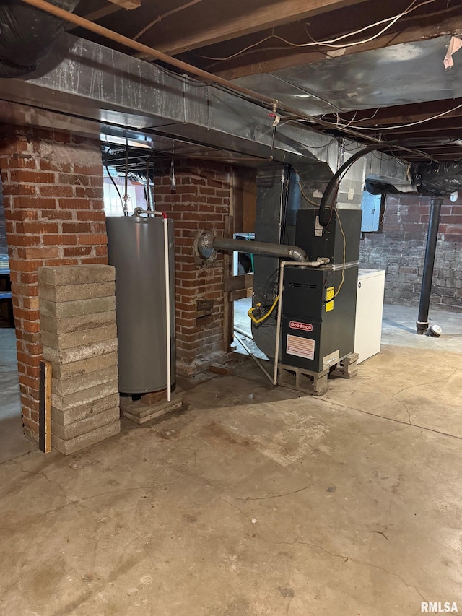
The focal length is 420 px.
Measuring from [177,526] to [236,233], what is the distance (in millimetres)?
2875

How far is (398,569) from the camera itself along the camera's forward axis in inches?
67.3

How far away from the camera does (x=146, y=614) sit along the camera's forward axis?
1499 millimetres

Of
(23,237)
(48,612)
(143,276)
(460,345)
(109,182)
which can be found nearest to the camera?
(48,612)

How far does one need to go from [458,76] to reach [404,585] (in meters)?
2.15

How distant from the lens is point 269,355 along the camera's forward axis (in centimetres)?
387

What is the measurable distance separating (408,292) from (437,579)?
5901 mm

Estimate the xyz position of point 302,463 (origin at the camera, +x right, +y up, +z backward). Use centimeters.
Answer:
(41, -90, -243)

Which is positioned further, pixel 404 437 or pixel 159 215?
pixel 159 215

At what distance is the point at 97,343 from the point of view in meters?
2.56

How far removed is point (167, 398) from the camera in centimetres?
306

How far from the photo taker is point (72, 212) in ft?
8.34

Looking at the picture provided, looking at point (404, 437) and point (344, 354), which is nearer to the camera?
point (404, 437)

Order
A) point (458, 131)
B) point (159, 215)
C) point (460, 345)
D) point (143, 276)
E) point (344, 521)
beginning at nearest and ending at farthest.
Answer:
point (344, 521) → point (143, 276) → point (458, 131) → point (159, 215) → point (460, 345)

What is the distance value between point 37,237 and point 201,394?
170 cm

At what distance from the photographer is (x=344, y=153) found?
135 inches

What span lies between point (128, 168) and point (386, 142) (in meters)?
3.10

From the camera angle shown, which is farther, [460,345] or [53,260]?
[460,345]

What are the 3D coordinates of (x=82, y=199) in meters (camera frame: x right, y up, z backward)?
(-0.91, 0.66, -2.58)

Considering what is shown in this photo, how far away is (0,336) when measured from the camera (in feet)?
16.1

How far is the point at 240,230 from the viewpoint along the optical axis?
420cm

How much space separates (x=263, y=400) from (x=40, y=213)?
2030 mm

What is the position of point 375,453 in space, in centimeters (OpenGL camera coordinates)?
(87, -88, -254)
